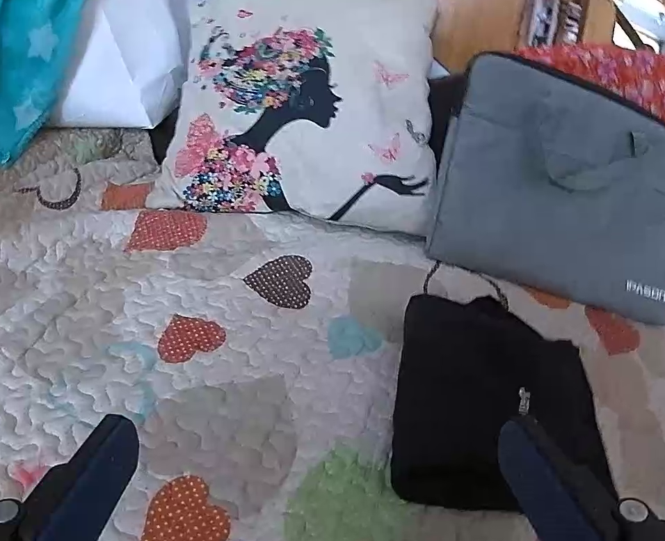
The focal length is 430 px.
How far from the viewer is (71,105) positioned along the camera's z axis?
0.539 m

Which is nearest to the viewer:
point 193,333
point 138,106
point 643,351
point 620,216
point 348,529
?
point 348,529

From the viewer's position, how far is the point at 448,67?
62.3cm

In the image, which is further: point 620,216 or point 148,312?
point 620,216

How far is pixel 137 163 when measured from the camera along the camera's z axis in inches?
23.73

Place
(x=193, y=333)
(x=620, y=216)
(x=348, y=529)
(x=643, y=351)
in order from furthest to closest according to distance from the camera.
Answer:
(x=620, y=216), (x=643, y=351), (x=193, y=333), (x=348, y=529)

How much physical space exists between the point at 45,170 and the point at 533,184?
2.139ft

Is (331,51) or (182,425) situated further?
(331,51)

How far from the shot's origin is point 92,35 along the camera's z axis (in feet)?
1.632

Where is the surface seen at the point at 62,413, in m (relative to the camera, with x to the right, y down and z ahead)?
(-0.201, 0.104, 0.259)

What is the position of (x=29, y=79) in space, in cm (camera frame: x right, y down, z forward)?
(-42.8, -28.1, 45.5)

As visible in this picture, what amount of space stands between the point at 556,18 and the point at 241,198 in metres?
1.906

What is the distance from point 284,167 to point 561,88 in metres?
0.368

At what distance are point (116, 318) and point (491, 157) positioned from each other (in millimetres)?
453

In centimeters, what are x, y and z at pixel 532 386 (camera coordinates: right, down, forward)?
(15.1, 8.6, 28.9)

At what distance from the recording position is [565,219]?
0.481 meters

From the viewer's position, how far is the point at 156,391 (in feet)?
0.992

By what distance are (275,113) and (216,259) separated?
0.621 feet

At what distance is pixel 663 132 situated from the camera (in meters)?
0.439

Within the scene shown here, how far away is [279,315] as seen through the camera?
0.402 m

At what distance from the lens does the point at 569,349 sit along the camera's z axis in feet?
1.091

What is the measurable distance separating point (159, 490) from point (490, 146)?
493mm

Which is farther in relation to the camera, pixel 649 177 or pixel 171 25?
pixel 171 25
